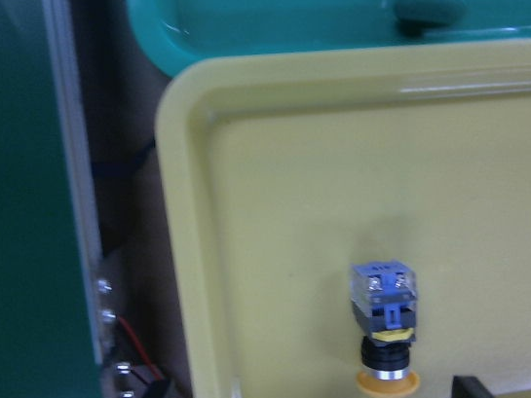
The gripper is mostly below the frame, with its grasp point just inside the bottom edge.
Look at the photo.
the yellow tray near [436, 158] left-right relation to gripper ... right
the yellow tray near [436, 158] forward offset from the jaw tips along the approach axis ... 4.8 inches
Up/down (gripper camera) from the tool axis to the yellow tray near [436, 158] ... up
